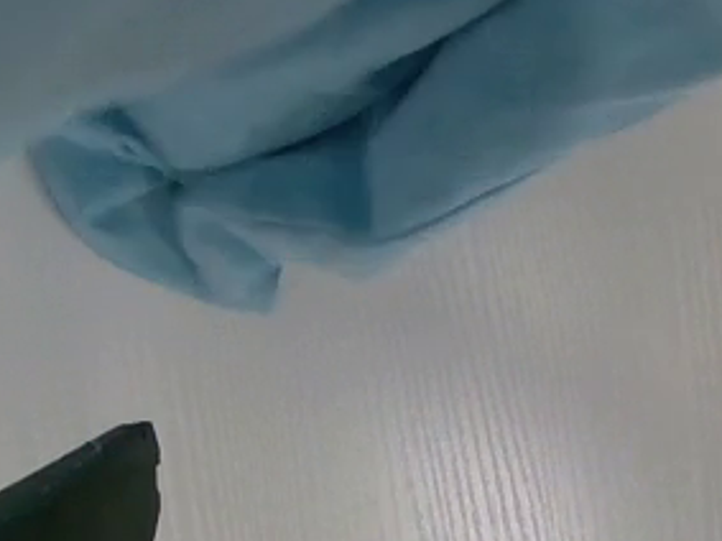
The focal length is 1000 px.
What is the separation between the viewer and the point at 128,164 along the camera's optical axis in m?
0.305

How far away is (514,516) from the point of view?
1.108ft

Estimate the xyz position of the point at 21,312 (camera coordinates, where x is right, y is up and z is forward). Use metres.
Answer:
(-0.099, -0.012, 0.300)

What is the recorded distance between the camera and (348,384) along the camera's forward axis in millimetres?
324

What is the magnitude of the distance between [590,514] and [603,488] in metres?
0.010

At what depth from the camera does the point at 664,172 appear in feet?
1.161

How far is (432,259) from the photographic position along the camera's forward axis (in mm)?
331

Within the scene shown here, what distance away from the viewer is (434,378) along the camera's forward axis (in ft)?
1.086

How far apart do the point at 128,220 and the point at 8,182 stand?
0.115 ft

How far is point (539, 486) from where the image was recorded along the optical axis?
13.38 inches

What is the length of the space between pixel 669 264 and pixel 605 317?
3.2cm

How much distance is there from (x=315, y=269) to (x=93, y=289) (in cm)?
6.7

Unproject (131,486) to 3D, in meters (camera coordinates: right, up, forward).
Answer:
(-0.031, -0.029, 0.138)

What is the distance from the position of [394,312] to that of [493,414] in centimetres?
5.0

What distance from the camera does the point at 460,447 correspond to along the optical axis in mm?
333

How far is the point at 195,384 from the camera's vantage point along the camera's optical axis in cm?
31.2

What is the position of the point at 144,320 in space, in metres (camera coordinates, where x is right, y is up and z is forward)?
(-0.066, -0.015, 0.309)

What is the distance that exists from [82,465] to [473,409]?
0.729 feet
